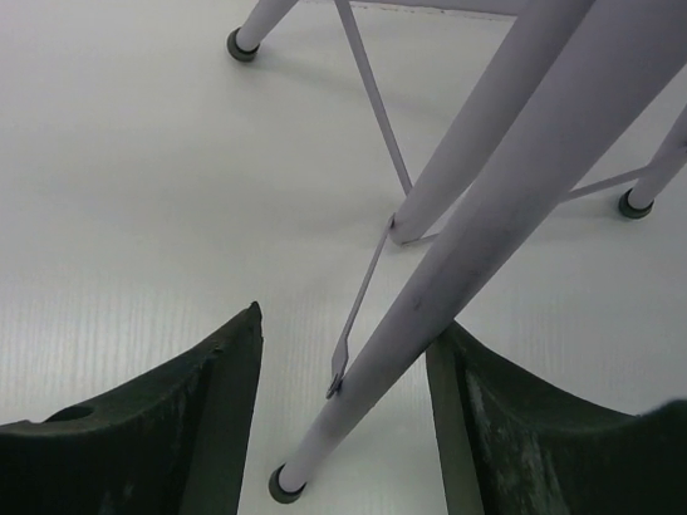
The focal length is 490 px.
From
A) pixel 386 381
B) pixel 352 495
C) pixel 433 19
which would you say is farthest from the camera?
pixel 433 19

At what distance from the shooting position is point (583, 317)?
312mm

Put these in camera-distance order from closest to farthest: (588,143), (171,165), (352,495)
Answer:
(588,143), (352,495), (171,165)

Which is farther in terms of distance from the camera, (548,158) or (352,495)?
(352,495)

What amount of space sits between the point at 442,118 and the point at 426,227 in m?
0.108

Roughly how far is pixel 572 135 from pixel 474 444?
0.179 feet

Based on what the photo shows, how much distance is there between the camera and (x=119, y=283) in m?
0.300

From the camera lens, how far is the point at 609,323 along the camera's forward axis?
31.2 centimetres

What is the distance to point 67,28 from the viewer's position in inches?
13.01

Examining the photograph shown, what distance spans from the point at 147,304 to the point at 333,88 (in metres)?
0.183

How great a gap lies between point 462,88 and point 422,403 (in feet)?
0.697

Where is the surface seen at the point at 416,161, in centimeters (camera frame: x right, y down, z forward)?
(4.8, -6.3, 32.5)

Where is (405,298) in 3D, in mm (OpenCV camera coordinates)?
(14, 9, 113)

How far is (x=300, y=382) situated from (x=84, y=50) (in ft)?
0.845

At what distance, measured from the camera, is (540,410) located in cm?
7.4

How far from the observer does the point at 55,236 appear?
0.303 m

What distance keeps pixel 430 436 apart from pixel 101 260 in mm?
225

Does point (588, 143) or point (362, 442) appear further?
point (362, 442)

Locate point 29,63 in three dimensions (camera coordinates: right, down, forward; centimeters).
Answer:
(-20.4, -12.6, 32.4)

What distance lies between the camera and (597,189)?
319 mm

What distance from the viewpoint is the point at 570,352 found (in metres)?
0.307

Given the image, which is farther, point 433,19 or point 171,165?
point 433,19

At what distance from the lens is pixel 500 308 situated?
31.0 cm
